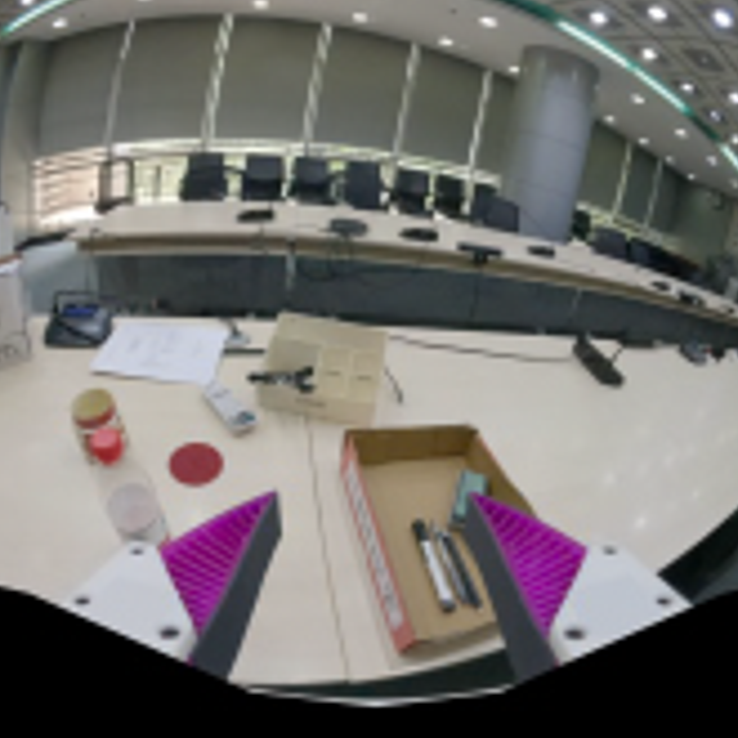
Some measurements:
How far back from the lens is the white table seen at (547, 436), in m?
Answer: Close to 0.748 m.
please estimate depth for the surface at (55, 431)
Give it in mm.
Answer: It's roughly 517 mm from the lens.
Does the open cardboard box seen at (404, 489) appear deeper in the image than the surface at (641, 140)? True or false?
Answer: false
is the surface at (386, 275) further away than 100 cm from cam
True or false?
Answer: true
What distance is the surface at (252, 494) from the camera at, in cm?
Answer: 53.0 cm from the camera.
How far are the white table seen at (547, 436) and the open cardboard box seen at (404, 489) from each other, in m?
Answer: About 0.361 m apart.
